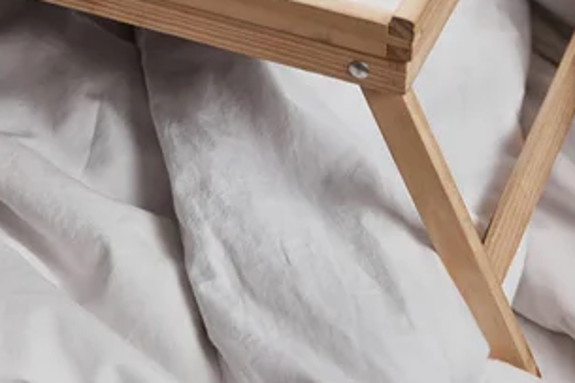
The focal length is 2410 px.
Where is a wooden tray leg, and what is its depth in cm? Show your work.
Position in the image: (451, 223)
Endpoints: (387, 95), (526, 370)
Size in the image = √((526 - 387)² + (370 - 95)²) = 308 px
Real size ≈ 16.1 cm
Depth = focal length · real size / size in the image = 2410 · 16.1 / 308 = 126.0 cm
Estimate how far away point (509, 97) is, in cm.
143.6
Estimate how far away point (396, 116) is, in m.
1.218
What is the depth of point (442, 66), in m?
1.434
